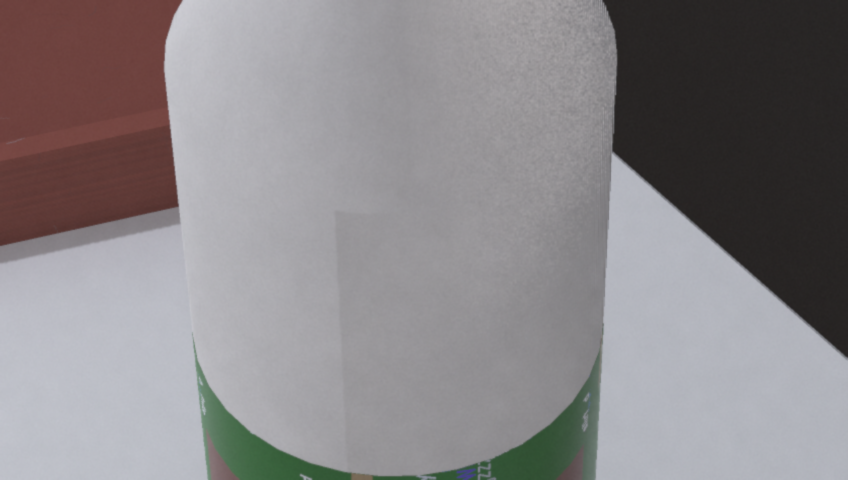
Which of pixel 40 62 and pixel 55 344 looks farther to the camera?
pixel 40 62

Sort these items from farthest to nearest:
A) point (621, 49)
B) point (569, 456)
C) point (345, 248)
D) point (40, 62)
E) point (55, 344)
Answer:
point (621, 49), point (40, 62), point (55, 344), point (569, 456), point (345, 248)

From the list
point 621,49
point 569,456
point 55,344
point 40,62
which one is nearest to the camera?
point 569,456

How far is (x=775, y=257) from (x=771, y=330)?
500 mm

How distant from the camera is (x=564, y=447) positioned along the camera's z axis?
1.967 feet

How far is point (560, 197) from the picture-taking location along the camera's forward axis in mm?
540

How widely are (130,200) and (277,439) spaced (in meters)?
0.269

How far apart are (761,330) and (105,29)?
234mm

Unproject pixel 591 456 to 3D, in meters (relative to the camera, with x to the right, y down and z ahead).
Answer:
(0.037, 0.047, 0.623)

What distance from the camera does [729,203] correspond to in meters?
1.319

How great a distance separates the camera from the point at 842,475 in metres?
0.775

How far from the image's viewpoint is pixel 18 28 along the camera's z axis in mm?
898

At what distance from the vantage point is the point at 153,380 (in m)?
0.801

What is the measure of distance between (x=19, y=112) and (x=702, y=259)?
21.4cm

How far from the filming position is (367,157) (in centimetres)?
51.9

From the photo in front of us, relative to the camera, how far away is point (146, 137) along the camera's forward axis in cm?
82.3

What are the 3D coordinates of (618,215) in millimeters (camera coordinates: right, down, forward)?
(58, -7, 843)

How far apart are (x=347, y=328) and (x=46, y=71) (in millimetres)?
359

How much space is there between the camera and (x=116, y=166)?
2.717ft

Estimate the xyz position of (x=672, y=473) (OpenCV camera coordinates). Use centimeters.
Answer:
(6.8, 6.4, 77.6)

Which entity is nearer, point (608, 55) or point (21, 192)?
point (608, 55)

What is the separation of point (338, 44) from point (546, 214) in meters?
0.056
